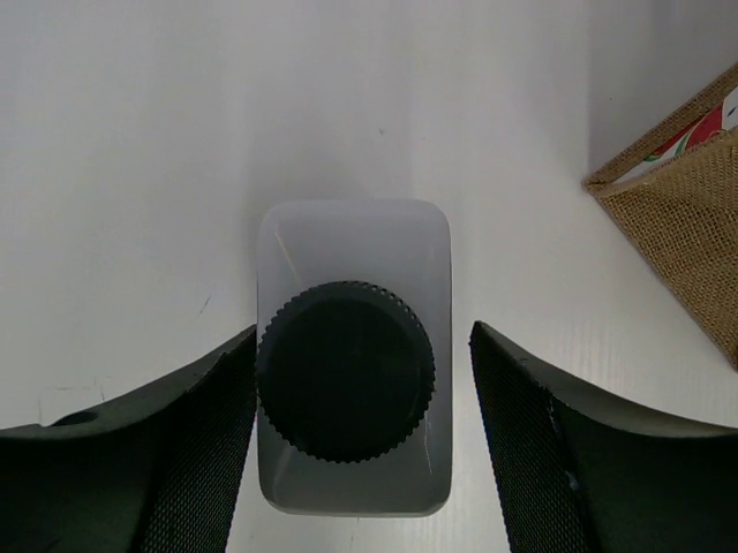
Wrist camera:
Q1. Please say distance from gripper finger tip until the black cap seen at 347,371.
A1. 5.8 centimetres.

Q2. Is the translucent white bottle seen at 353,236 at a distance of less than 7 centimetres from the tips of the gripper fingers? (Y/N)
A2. Y.

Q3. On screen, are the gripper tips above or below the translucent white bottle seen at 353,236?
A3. Below.

